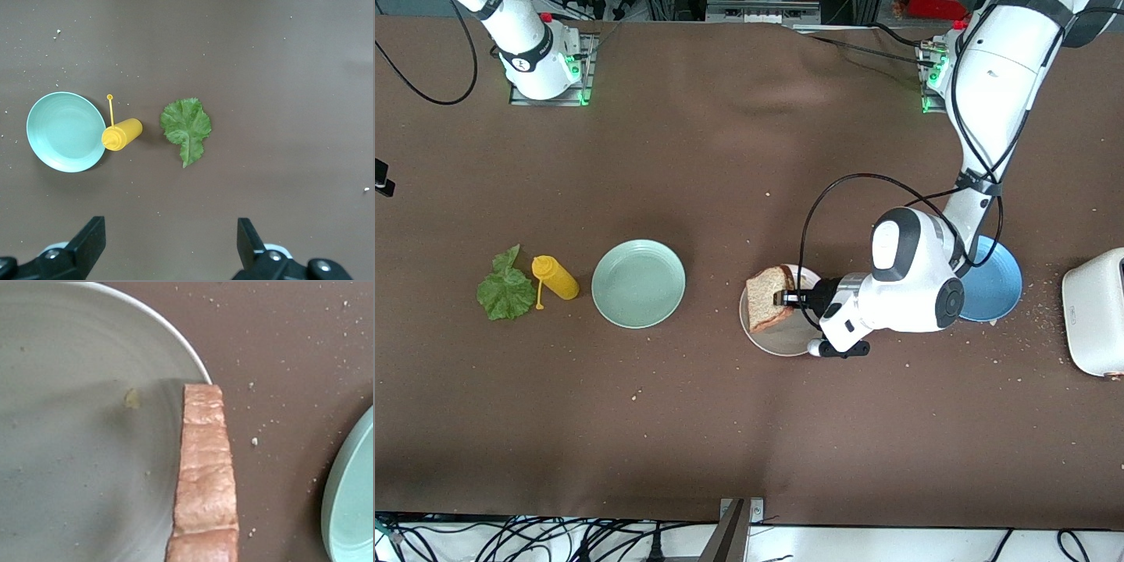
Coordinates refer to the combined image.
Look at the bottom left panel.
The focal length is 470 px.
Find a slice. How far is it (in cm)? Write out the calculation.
Pixel: (204, 487)
Edges: (169, 538), (238, 538)
Size in the image = 238 - 169 = 69 px
Real size ≈ 1.9 cm
Depth = focal length × real size / size in the image = 470 × 1.9 / 69 = 12.9 cm
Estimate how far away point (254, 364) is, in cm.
30.1
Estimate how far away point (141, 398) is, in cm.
24.8
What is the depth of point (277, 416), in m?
0.332
